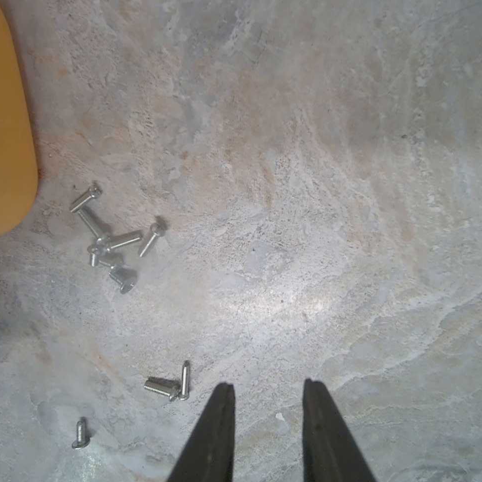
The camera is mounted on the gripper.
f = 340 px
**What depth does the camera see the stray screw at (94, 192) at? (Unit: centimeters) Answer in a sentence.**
The stray screw at (94, 192) sits 20.8cm from the camera.

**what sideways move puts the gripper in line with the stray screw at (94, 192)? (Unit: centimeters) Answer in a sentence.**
Centering the tool tip on the stray screw at (94, 192) calls for a sideways translation of 10.9cm to the left.

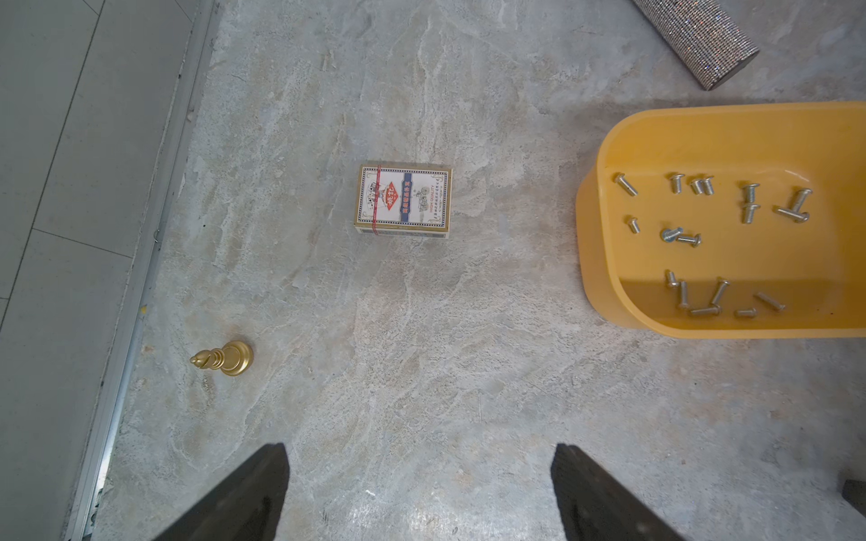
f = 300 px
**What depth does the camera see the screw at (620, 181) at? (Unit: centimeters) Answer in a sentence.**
The screw at (620, 181) sits 28.1cm from the camera.

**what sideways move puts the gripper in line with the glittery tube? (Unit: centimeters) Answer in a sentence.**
Centering the tool tip on the glittery tube calls for a sideways translation of 25.2cm to the right.

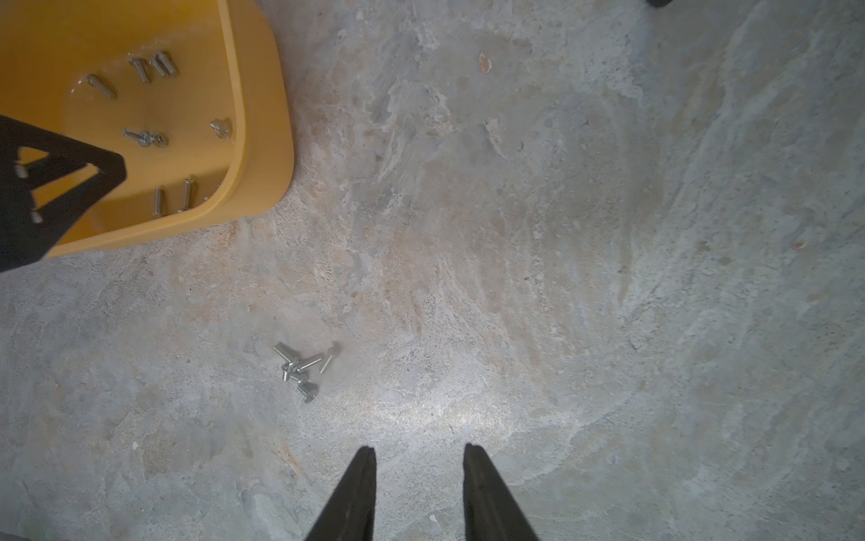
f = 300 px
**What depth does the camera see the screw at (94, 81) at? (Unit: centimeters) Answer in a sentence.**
The screw at (94, 81) sits 26.1cm from the camera.

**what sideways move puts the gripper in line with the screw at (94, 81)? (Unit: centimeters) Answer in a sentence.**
Centering the tool tip on the screw at (94, 81) calls for a sideways translation of 28.2cm to the left.

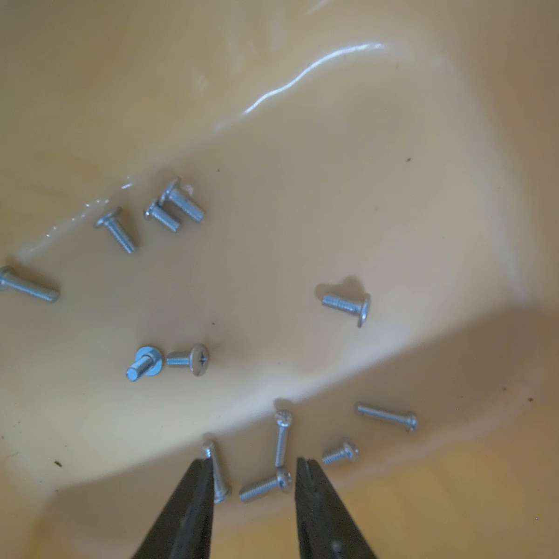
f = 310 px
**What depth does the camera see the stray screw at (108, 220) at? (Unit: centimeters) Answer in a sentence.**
The stray screw at (108, 220) sits 11.3cm from the camera.

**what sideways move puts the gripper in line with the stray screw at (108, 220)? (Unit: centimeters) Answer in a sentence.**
Centering the tool tip on the stray screw at (108, 220) calls for a sideways translation of 5.4cm to the left.

